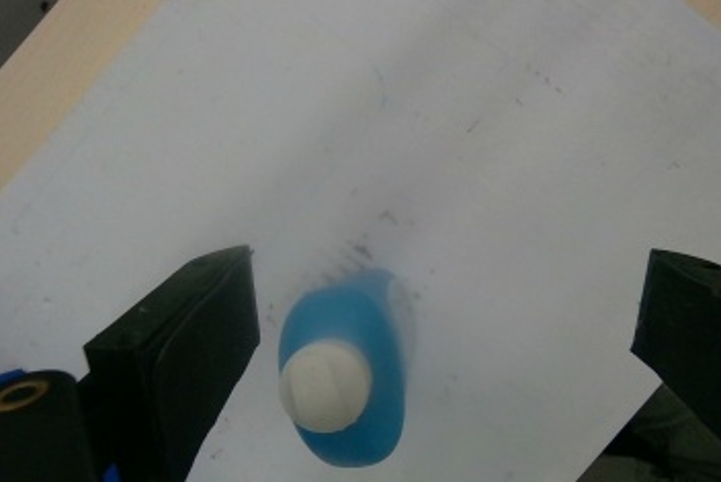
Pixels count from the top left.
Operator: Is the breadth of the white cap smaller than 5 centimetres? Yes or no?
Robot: Yes
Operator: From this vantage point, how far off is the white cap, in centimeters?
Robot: Approximately 15.6 centimetres
